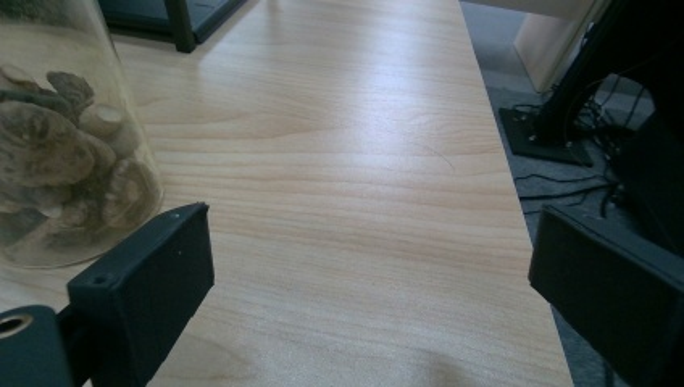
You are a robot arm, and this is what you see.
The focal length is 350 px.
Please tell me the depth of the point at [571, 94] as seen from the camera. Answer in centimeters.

121.8 cm

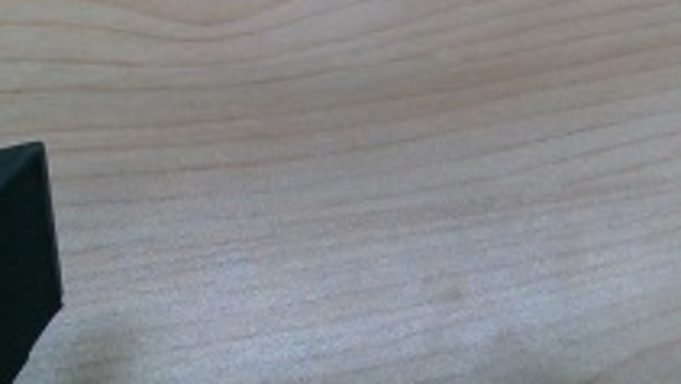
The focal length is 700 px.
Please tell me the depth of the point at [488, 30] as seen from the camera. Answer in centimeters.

15.1 cm

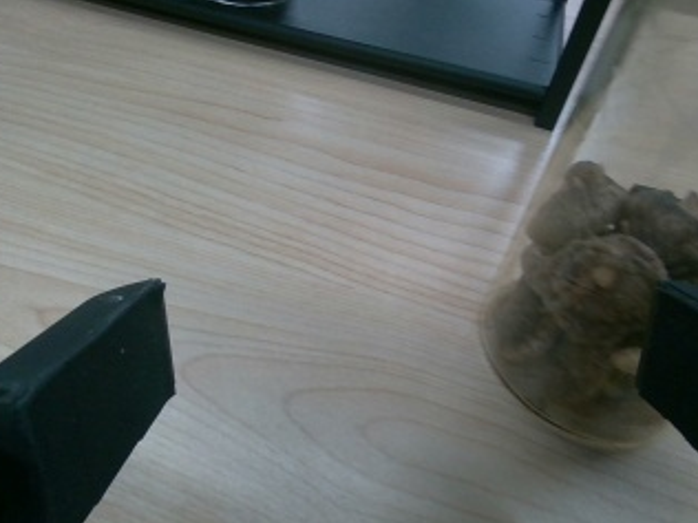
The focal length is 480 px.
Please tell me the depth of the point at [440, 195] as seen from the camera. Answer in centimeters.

19.5 cm

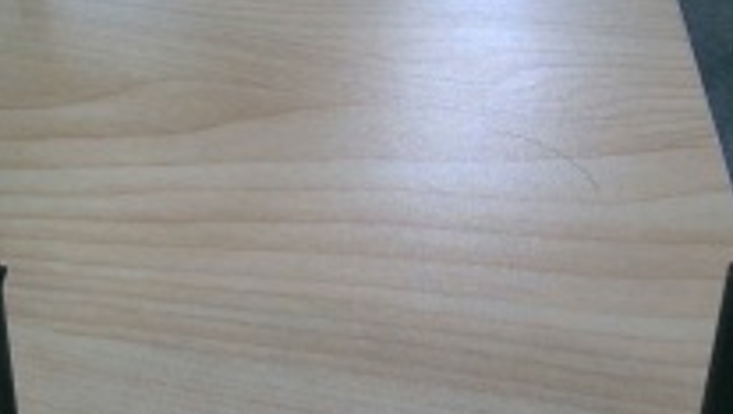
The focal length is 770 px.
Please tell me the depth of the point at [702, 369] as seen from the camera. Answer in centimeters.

14.9 cm

